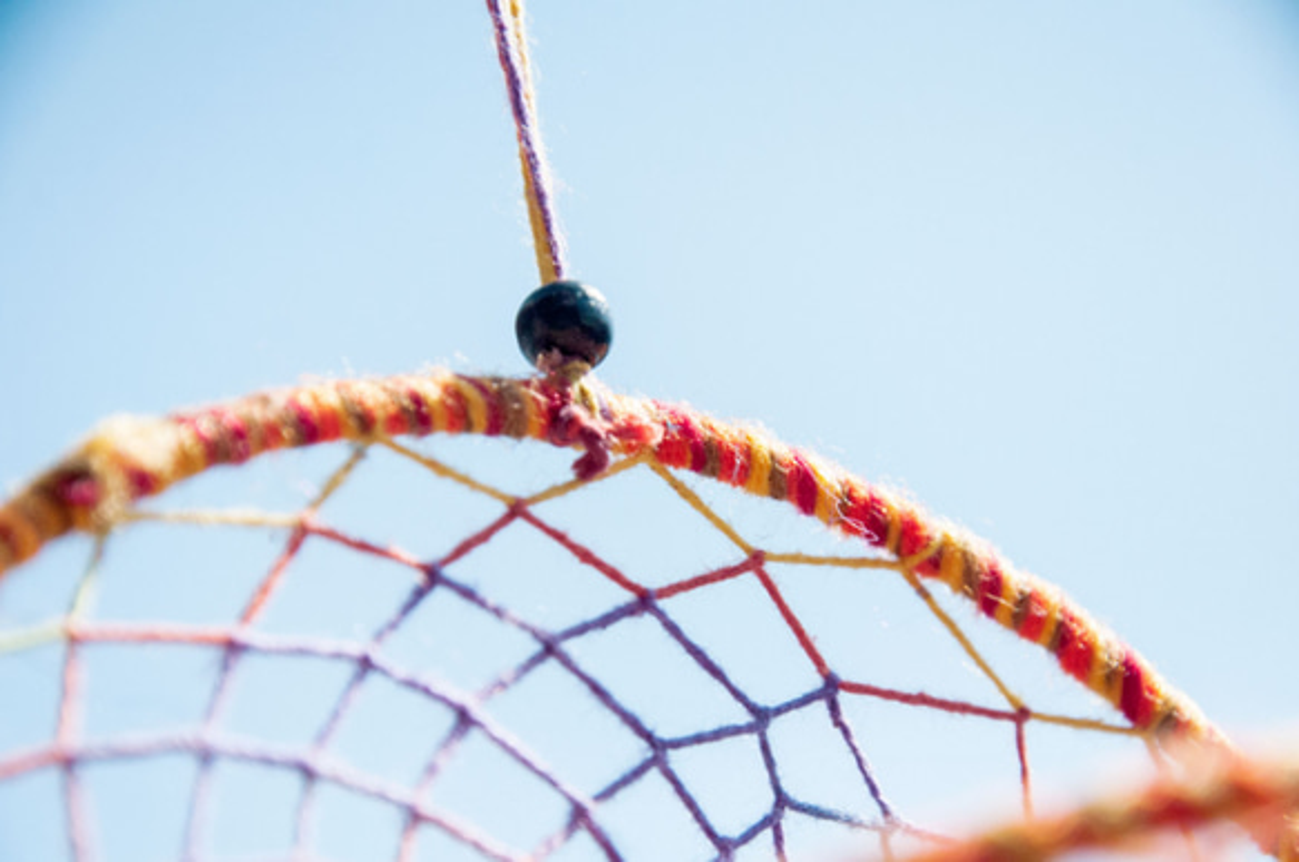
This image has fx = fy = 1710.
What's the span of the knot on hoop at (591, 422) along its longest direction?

1.2 cm.

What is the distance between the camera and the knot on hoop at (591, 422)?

17.5 cm.

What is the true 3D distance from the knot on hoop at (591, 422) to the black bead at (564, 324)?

1.1 cm.

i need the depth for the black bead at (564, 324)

17.7 cm.

